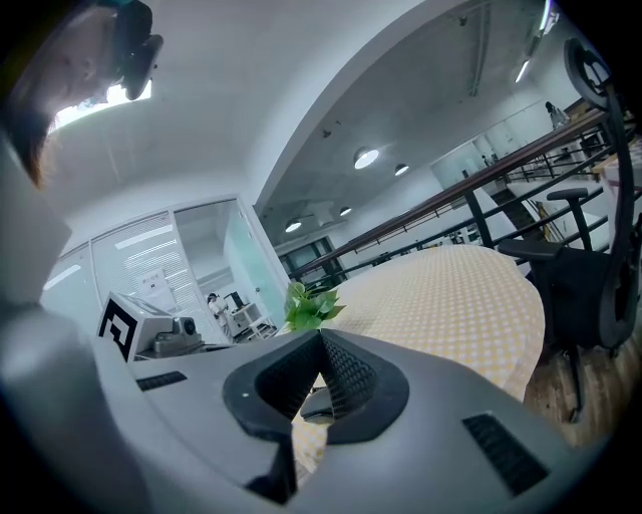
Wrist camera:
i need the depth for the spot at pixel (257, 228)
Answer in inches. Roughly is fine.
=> 79in
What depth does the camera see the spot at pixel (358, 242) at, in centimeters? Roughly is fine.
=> 126cm
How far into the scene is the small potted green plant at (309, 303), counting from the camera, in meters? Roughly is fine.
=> 0.40m
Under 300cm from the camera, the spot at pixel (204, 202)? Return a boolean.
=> True
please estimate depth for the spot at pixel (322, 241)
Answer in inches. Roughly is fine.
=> 234in
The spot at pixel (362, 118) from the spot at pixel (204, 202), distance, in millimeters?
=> 3311mm
